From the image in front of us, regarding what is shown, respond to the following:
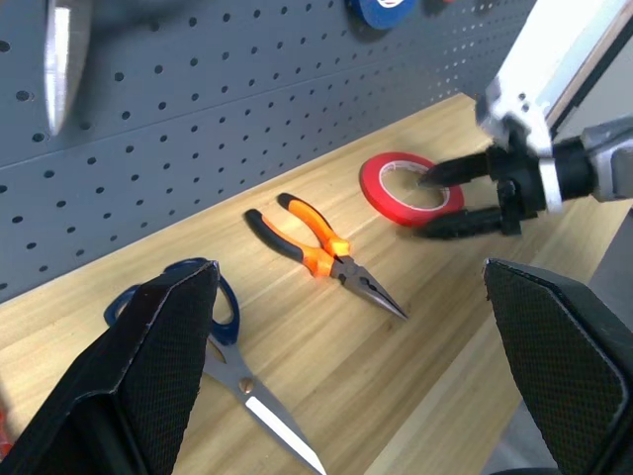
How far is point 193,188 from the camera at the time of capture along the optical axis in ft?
1.053

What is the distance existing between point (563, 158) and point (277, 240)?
23.1cm

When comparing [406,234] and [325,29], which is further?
[406,234]

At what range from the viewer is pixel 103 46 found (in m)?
0.202

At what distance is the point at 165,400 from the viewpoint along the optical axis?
0.072 meters

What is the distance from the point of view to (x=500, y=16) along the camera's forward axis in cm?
52.3

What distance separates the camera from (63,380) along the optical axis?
0.201 feet

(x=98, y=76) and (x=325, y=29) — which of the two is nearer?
(x=98, y=76)

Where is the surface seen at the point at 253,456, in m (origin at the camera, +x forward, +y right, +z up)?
(0.227, -0.035, -0.127)

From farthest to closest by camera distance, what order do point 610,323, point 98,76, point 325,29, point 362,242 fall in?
point 362,242 → point 325,29 → point 98,76 → point 610,323

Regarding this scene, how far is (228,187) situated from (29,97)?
173mm

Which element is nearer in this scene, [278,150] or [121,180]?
[121,180]

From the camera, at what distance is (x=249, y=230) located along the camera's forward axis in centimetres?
34.2

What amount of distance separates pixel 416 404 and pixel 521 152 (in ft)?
0.679

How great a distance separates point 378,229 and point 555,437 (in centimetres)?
30.3

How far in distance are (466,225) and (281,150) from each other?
18.3 cm

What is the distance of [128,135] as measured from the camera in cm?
24.8

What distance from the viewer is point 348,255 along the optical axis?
33.0 cm

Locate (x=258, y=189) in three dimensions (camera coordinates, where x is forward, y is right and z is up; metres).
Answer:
(0.378, -0.053, 0.049)

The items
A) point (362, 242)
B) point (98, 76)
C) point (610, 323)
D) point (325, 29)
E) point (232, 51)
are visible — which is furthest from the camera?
point (362, 242)

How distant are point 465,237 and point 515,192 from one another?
0.062m

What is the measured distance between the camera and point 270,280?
31.1 cm

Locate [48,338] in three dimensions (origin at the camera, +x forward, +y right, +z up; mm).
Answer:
(250, -171, -64)
